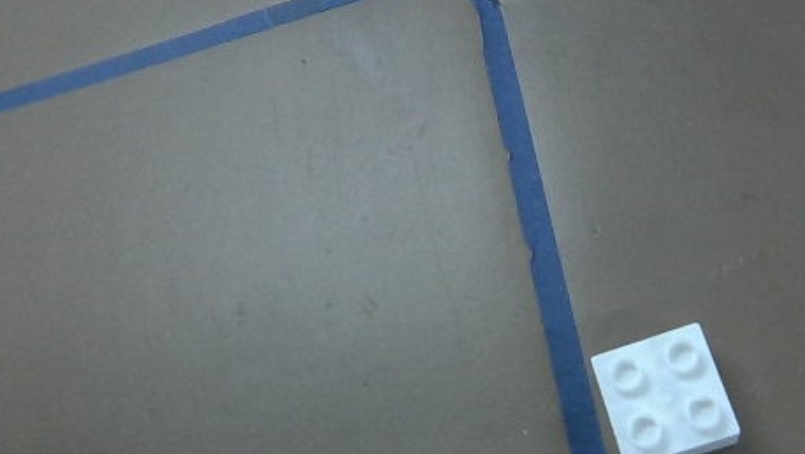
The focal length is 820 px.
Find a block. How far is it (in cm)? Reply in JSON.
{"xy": [665, 396], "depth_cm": 22.1}
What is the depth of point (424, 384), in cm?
25.6
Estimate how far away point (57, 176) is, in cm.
31.6
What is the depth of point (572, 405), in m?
0.24
